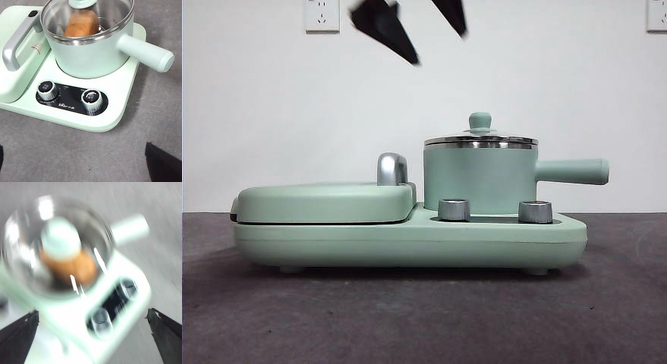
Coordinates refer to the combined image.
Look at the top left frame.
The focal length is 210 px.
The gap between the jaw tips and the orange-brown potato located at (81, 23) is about 0.268 metres.
